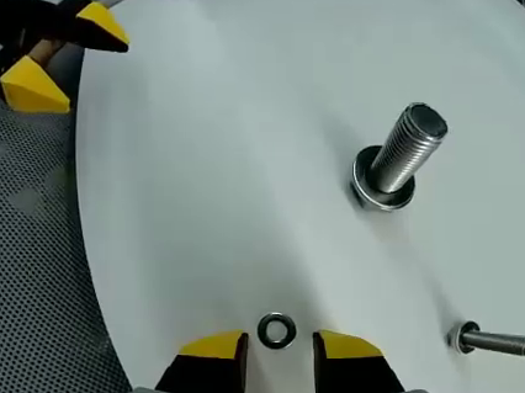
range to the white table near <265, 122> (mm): 162
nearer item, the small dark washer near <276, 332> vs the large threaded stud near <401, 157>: large threaded stud
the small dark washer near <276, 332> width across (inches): 0.8
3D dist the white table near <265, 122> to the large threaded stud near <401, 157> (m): 0.094
